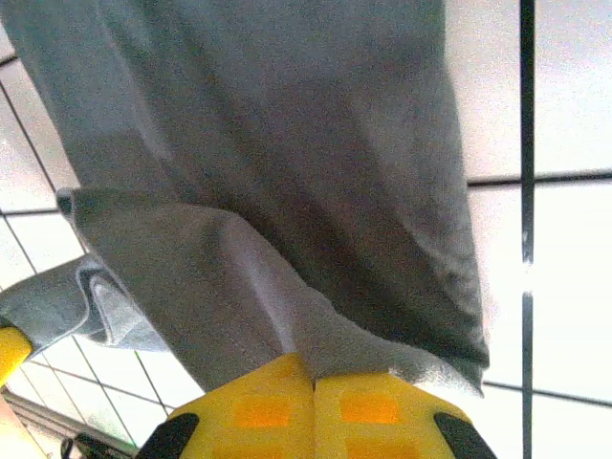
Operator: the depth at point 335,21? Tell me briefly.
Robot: From where the picture was taken, point 335,21 is about 13.3 cm away.
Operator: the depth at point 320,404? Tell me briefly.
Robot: From where the picture was taken, point 320,404 is about 6.6 cm away.
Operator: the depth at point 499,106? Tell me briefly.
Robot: From where the picture was taken, point 499,106 is about 12.5 cm away.
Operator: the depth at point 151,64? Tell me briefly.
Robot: From where the picture was taken, point 151,64 is about 17.6 cm away.
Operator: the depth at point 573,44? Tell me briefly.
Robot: From where the picture was taken, point 573,44 is about 11.0 cm away.
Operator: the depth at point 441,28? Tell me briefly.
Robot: From where the picture was taken, point 441,28 is about 12.1 cm away.
